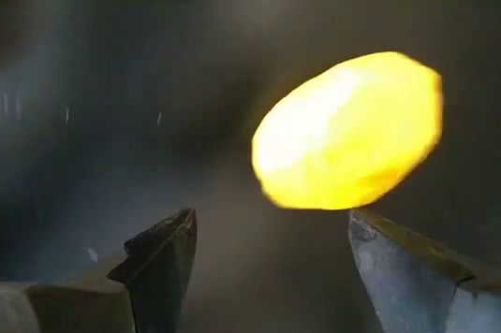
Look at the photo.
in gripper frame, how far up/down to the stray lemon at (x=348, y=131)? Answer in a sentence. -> It's 32 mm up in the gripper's frame.
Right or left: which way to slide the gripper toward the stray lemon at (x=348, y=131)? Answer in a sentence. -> For the stray lemon at (x=348, y=131), it's right.
